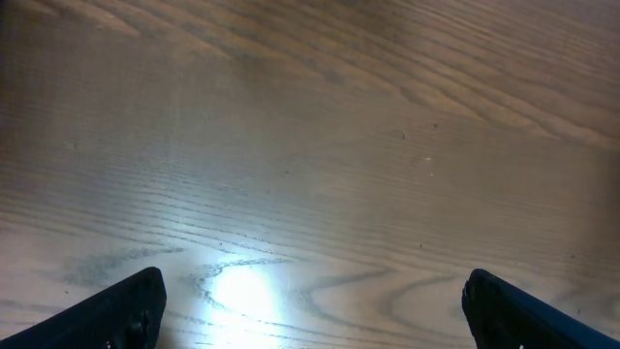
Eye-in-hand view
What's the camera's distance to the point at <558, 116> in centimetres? 36.3 centimeters
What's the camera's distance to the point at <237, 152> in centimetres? 29.3 centimeters
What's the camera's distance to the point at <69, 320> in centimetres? 6.5 centimeters
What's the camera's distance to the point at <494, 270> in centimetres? 38.2 centimeters
